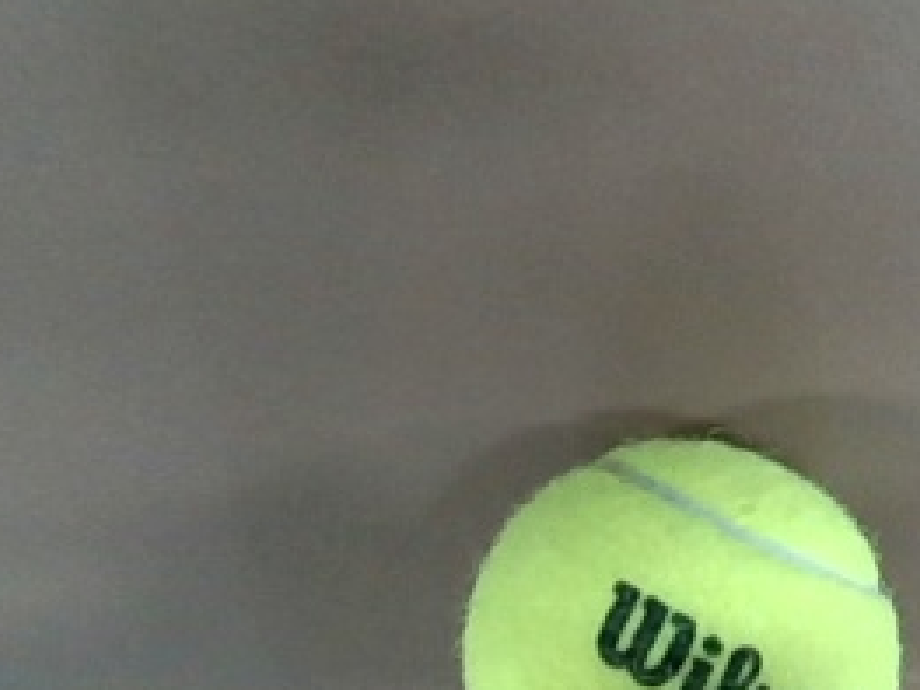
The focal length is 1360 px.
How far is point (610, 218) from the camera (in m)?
0.217
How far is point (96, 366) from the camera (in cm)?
23.7
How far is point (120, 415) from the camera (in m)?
0.241
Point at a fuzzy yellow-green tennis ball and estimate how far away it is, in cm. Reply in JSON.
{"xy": [683, 656], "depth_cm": 19.1}
